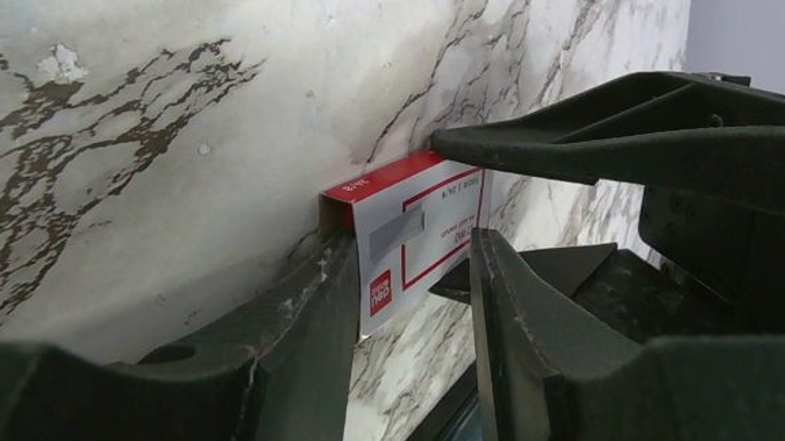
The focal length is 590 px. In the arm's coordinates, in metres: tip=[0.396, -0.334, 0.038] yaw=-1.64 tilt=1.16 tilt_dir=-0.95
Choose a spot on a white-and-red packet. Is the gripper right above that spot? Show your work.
White-and-red packet: pixel (411, 207)
Spot straight below the gripper: (358, 227)
Error right in the picture ≈ 0.012 m
Error up in the picture ≈ 0.004 m
Picture right, in the arm's axes = (cos(yaw), sin(yaw)) = (cos(-1.64), sin(-1.64)) = (-0.069, -0.998)
Picture up, in the arm's axes = (-sin(yaw), cos(yaw)) = (0.998, -0.069)
Move = error right × picture right + error up × picture up = 0.012 × (-0.069, -0.998) + 0.004 × (0.998, -0.069) = (0.003, -0.012) m
Target = tip + move = (0.396, -0.334) + (0.003, -0.012) = (0.399, -0.346) m
Distance to move = √(0.003² + (-0.012)²) = 0.012 m
Lined up (within 0.02 m)? 0.012 < 0.02, so yes
